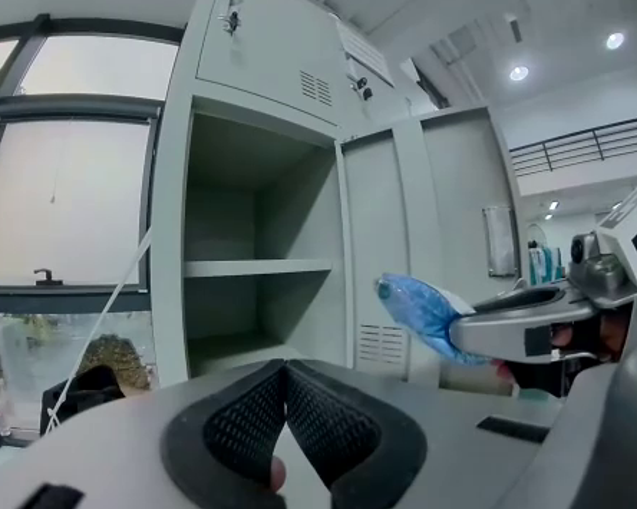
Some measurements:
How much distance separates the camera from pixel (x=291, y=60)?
12.2 in

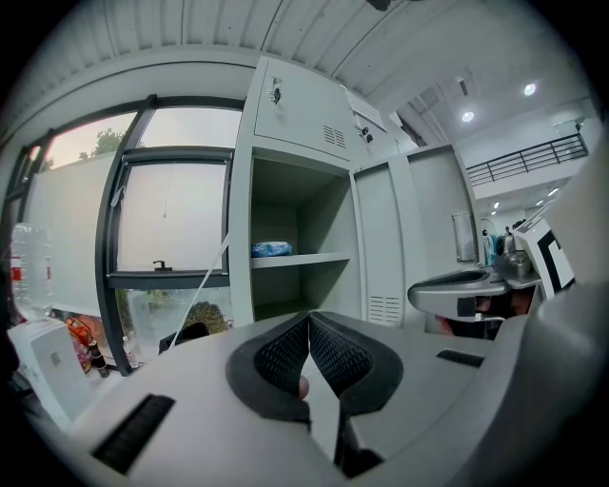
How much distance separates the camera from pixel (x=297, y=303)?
23.3 in

